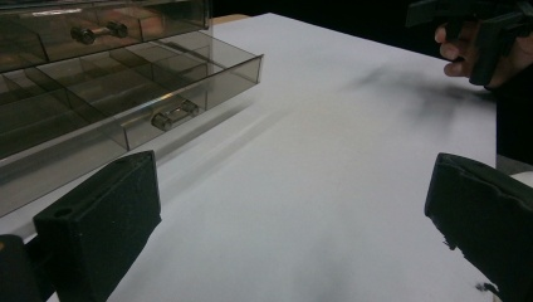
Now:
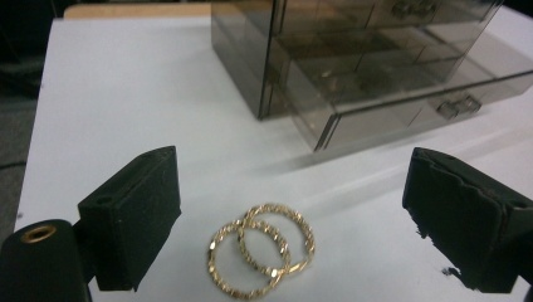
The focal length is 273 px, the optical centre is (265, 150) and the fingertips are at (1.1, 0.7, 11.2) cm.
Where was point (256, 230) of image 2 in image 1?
out of view
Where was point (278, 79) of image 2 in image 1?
out of view
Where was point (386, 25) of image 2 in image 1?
[81, 52]
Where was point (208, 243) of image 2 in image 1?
out of view
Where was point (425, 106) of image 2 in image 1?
[140, 123]
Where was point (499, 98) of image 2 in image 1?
[240, 91]
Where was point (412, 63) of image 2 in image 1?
[153, 80]
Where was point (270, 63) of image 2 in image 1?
out of view
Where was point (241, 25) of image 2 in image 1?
out of view
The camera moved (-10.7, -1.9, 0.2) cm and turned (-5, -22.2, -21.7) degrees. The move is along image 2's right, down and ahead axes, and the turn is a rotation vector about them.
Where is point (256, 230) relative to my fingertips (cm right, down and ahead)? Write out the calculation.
Same point in image 1: out of view, so can't triangulate
Depth ≈ 15.8 cm
Right of the camera = (x - centre x) * depth / focal length = (256 - 265) * 15.8 / 273 = -0.5 cm
Down from the camera = (y - centre y) * depth / focal length = (230 - 150) * 15.8 / 273 = 4.6 cm
From the fingertips = (right, down, depth) - fingertips = (-0.5, 4.6, 15.8) - (1.1, 0.7, 11.2) = (-1.6, 3.9, 4.6) cm
If I closed now, would that point be between the fingertips? no
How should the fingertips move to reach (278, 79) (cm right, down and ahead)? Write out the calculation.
Same point in image 1: out of view, so can't triangulate
Depth ≈ 19.3 cm
Right of the camera = (x - centre x) * depth / focal length = (278 - 265) * 19.3 / 273 = 0.9 cm
Down from the camera = (y - centre y) * depth / focal length = (79 - 150) * 19.3 / 273 = -5.0 cm
From the fingertips = (right, down, depth) - fingertips = (0.9, -5.0, 19.3) - (1.1, 0.7, 11.2) = (-0.2, -5.7, 8.1) cm
If I closed now, would that point be between the fingertips? no
